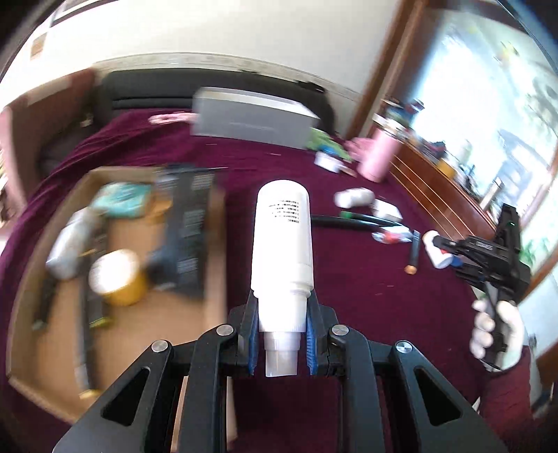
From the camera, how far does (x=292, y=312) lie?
0.310 feet

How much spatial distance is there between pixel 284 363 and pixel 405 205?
548 millimetres

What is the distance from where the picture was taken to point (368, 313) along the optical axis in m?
0.234

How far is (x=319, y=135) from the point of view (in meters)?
0.602

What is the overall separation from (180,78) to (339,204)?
4.591ft

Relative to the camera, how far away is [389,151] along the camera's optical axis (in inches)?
18.53

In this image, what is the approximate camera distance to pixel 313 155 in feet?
1.741

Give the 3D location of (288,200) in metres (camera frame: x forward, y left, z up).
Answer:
(0.126, -0.005, 0.021)

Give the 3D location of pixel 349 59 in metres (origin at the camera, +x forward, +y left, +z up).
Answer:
(1.285, -0.586, 1.493)

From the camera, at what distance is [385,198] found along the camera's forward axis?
487mm

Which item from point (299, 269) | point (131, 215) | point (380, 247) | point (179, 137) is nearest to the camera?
point (299, 269)

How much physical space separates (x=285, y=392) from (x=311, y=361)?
0.117 meters

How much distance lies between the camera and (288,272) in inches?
3.98

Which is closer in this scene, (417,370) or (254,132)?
(417,370)

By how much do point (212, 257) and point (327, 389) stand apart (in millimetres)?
165

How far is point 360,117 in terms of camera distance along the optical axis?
1.485 meters

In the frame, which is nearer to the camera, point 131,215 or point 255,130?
point 131,215
